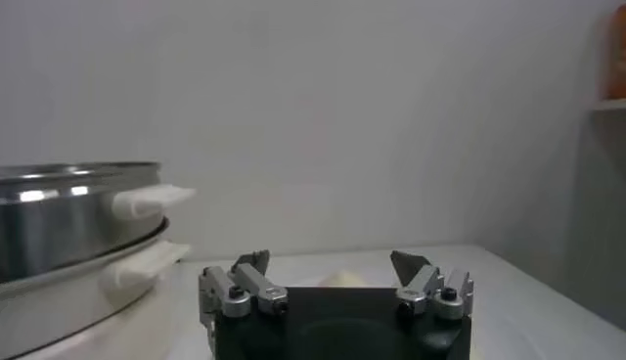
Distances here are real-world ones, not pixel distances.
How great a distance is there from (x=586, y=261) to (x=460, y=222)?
31.9 cm

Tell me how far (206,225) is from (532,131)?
0.695 metres

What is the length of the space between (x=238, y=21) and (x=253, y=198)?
1.087 feet

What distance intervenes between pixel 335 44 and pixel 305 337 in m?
0.575

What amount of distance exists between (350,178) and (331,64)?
0.734 feet

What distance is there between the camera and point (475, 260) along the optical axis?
0.635m

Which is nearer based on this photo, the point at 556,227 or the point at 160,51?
the point at 160,51

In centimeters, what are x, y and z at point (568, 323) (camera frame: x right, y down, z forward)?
(34.6, 19.5, 43.6)

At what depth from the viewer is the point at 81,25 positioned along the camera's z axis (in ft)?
1.899

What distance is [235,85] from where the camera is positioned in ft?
1.943

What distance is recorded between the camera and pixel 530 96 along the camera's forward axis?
0.649 metres

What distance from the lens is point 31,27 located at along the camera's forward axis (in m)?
0.580

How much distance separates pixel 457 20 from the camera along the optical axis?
2.008 feet

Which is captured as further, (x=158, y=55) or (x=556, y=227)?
(x=556, y=227)

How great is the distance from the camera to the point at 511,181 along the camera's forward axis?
677 mm

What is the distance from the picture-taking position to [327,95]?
60.8 cm

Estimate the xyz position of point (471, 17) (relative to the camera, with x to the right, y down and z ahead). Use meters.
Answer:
(0.300, -0.317, 0.613)

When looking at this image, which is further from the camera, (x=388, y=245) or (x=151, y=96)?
(x=388, y=245)

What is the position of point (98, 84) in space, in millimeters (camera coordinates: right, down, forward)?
(-407, -180, 592)

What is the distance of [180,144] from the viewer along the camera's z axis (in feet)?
2.006

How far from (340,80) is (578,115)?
1.662 ft
